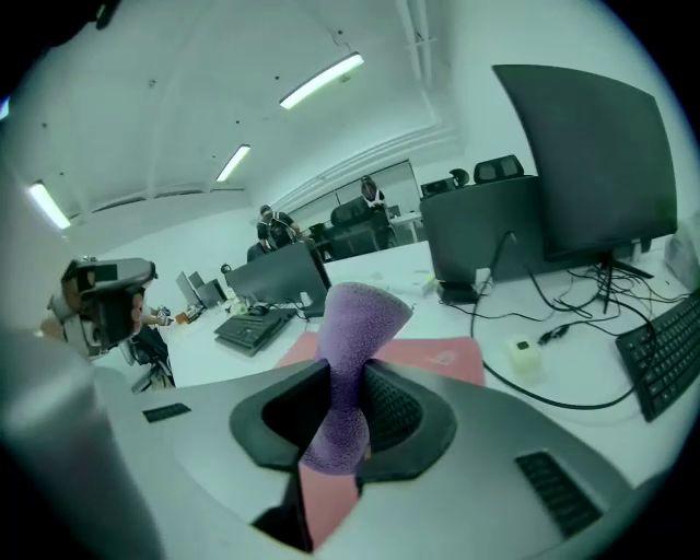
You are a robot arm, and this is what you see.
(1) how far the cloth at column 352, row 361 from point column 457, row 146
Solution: 3637 millimeters
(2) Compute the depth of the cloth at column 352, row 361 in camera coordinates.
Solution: 94 millimeters
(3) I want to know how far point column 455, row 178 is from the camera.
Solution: 1287 millimeters
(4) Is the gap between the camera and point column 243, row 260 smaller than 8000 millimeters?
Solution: yep
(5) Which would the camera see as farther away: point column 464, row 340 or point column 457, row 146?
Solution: point column 457, row 146
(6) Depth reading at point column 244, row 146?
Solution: 2025 millimeters
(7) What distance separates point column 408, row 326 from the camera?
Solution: 363 millimeters
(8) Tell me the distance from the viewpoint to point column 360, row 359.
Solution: 95 millimeters
